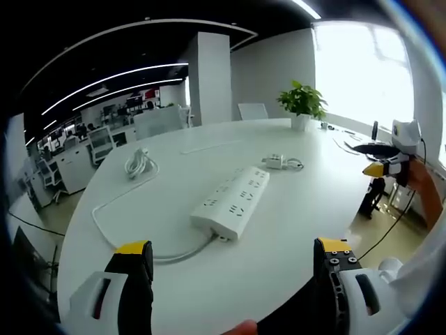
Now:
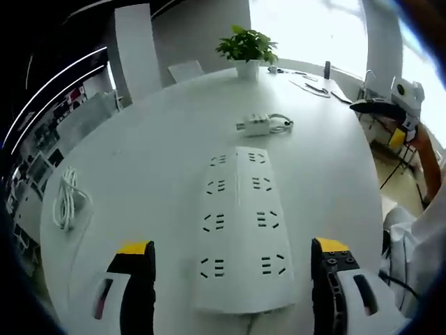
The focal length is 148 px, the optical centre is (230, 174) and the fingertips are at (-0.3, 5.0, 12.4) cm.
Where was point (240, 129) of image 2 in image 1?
[263, 162]
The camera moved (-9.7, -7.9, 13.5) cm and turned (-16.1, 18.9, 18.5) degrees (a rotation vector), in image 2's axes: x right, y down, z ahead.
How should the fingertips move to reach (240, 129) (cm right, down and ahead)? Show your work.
Same point in image 1: (263, 162)
Lens distortion: small
With the camera's turn undone = (263, 162) rotated by (16.1, -18.9, -18.5) degrees = (202, 116)
Disparity in x = 202 - 240 = -38 px
Pixels from centre = 202 - 230 = -28 px
Depth = (focal length * move right - pixels from centre * move ahead) / disparity = (148 * (-9.7) - (-28) * 13.5) / (-38) = (-1435.6 - (-378)) / (-38) = -1057.6 / (-38) = 27.8 cm
Right of the camera ~ 1.9 cm
Down from the camera ~ -8.8 cm
Offset = (right, down, depth) - fingertips = (1.9, -8.8, 27.8) - (-0.3, 5.0, 12.4) = (2.2, -13.8, 15.4) cm
Between the fingers? no
